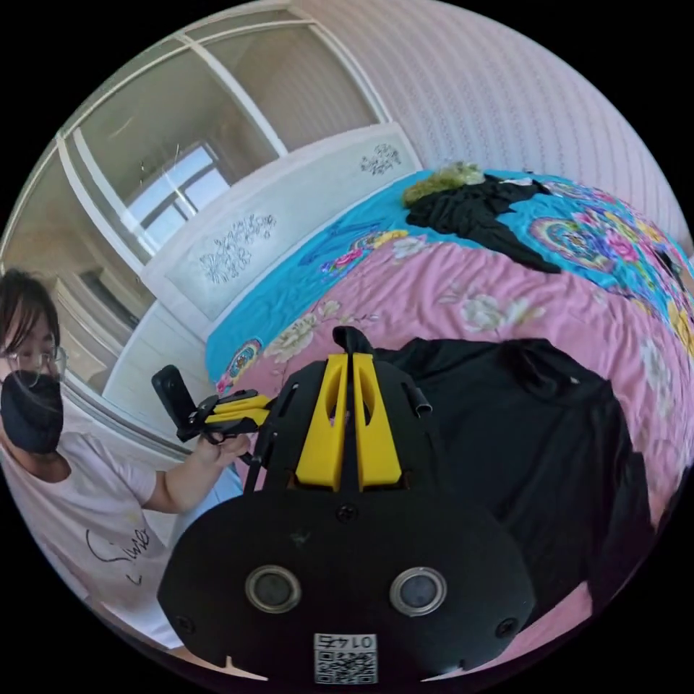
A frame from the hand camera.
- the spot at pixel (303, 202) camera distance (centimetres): 82.4
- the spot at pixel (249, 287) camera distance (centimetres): 85.4
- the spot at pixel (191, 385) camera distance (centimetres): 99.4
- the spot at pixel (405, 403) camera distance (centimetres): 8.4
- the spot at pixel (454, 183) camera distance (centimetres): 60.1
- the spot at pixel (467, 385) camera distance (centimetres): 25.2
